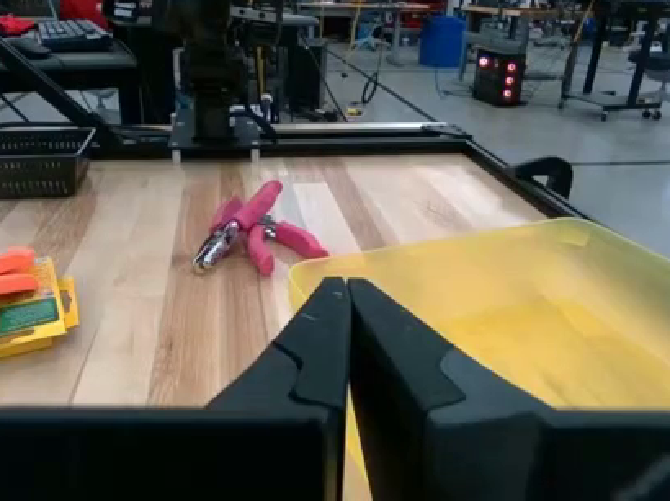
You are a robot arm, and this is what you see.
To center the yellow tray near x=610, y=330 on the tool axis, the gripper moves 22.4 cm right and 16.8 cm down.
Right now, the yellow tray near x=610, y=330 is 37.1 cm from the gripper tips.
